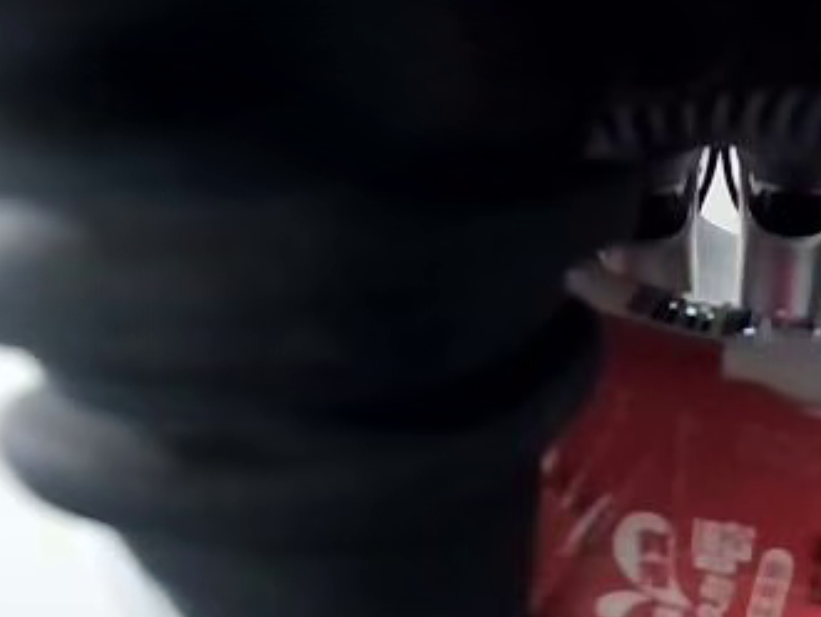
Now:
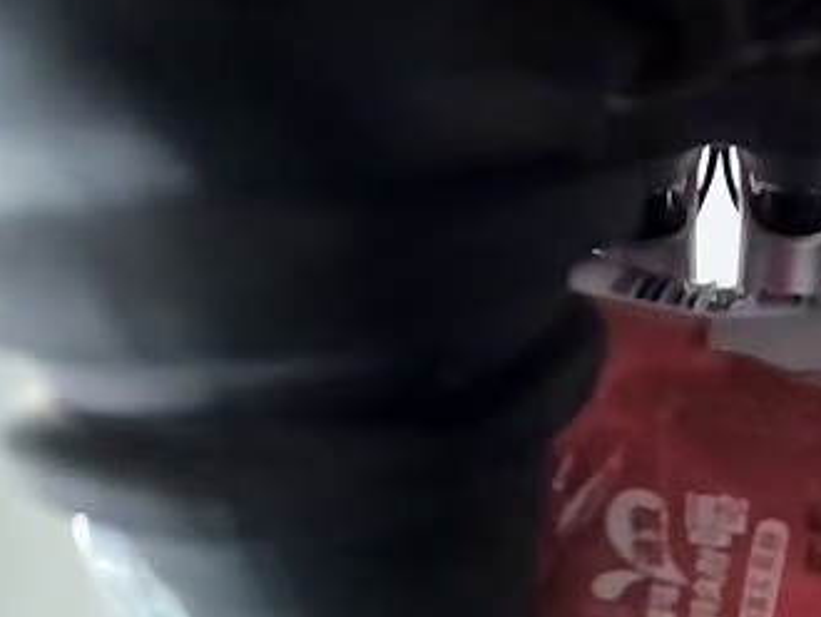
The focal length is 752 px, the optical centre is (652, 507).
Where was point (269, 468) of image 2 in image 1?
on the gripper
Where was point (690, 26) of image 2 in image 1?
on the gripper
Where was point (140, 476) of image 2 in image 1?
on the gripper
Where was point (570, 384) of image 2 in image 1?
on the gripper
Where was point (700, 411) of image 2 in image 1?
moved
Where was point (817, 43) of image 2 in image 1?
on the gripper
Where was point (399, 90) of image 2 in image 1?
on the gripper
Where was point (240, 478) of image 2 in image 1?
on the gripper
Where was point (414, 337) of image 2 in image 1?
on the gripper
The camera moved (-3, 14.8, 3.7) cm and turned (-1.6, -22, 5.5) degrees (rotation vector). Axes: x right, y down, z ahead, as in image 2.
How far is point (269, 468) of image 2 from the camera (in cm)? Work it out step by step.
Same point in image 1: it moves with the camera, so can't triangulate
Depth ~ 5.5 cm
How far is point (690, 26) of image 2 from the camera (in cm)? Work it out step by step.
Same point in image 1: it moves with the camera, so can't triangulate
Depth ~ 5.4 cm
